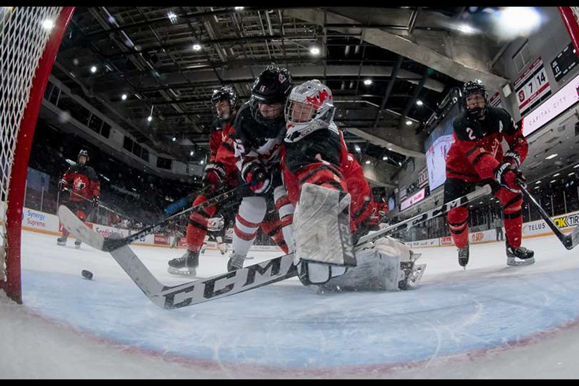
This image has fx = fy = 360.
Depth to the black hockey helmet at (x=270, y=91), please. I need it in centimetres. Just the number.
164.7
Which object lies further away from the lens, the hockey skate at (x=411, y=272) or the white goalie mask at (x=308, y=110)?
hockey skate
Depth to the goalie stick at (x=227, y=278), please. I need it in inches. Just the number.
53.1
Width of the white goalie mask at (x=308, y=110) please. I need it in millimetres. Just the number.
211
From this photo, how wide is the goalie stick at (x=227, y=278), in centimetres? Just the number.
8.0
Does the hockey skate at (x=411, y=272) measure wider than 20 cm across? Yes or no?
no
